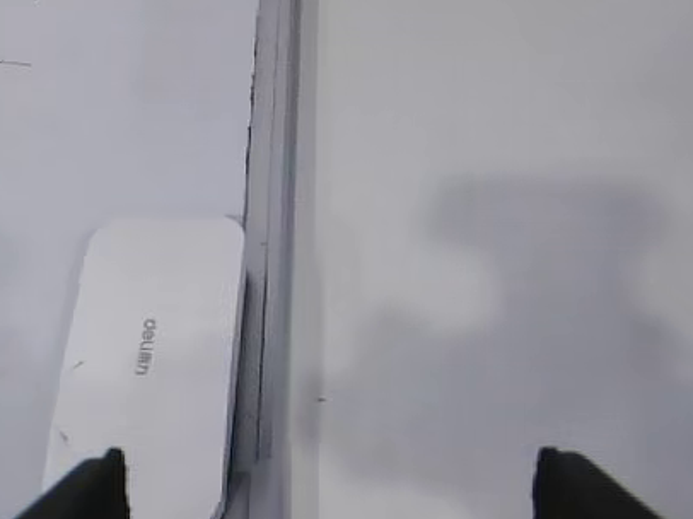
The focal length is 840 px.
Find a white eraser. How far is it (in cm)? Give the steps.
Position in the image: (156, 323)
Opposite edges: (64, 367), (232, 384)
Size in the image = √((232 − 64)² + (384 − 367)²) = 169 px
Physical size ≈ 6.1 cm
Depth = focal length × physical size ÷ size in the image = 840 × 6.1 ÷ 169 = 30.3 cm
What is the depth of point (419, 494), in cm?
32.0
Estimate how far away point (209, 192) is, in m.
0.378
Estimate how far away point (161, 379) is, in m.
0.298
